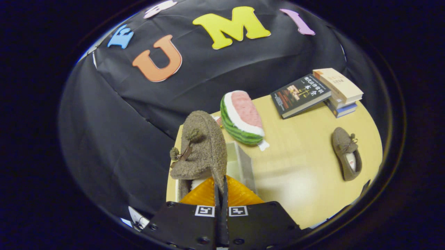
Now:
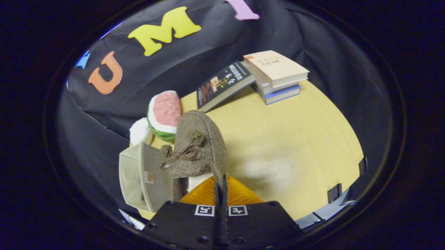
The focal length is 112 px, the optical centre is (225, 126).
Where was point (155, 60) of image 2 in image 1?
[223, 55]
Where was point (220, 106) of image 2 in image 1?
[300, 114]
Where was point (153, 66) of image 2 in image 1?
[220, 61]
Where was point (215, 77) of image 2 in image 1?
[293, 86]
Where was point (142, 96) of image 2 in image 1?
[200, 91]
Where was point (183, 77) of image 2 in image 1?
[251, 80]
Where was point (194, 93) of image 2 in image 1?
[267, 98]
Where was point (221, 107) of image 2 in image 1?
[300, 114]
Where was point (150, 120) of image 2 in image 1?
[230, 118]
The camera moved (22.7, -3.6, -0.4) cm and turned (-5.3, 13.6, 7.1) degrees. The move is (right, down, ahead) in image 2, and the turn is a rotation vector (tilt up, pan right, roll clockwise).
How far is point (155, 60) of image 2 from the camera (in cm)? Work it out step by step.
Match in image 1: (223, 55)
Lens distortion: too large to triangulate
Depth ≈ 42.8 cm
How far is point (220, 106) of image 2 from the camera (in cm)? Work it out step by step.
Match in image 1: (300, 114)
Lens distortion: too large to triangulate
Depth ≈ 47.1 cm
